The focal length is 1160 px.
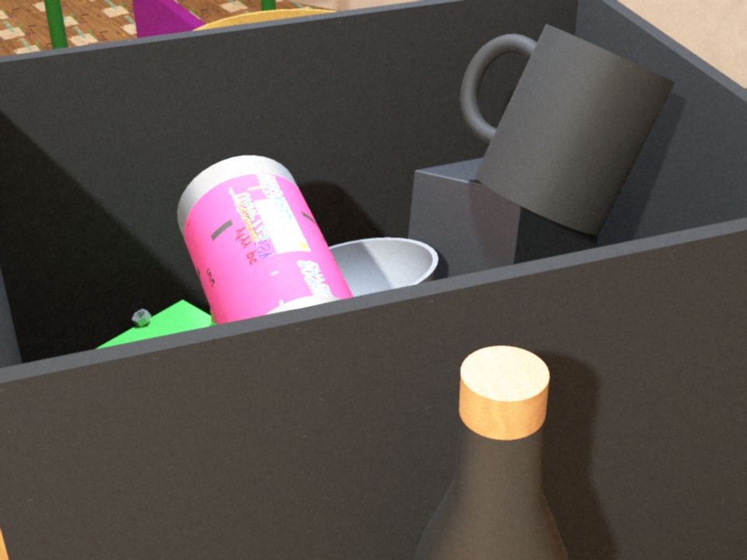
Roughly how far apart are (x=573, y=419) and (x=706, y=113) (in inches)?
8.30

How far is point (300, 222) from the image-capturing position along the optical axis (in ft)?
1.92

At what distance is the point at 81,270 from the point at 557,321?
36.0 cm

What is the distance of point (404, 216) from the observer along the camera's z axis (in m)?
0.79

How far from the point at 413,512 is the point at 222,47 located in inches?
12.24

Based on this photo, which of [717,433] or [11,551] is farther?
[717,433]

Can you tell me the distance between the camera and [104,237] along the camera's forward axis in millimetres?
723

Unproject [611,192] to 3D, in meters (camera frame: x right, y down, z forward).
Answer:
(0.121, -0.044, 0.586)

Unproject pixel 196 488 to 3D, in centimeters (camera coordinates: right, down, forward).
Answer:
(-7.1, 8.4, 46.6)

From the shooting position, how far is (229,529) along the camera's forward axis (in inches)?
19.07

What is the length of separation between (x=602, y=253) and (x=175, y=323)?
0.33 meters

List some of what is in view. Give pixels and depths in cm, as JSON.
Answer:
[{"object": "mug", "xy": [564, 125], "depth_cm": 56.7}]

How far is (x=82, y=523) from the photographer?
45.6 cm

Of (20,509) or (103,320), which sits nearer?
(20,509)

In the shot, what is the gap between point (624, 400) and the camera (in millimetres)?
523

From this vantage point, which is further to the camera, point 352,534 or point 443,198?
point 443,198

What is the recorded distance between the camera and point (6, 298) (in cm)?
71.1

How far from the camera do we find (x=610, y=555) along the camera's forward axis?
0.58m
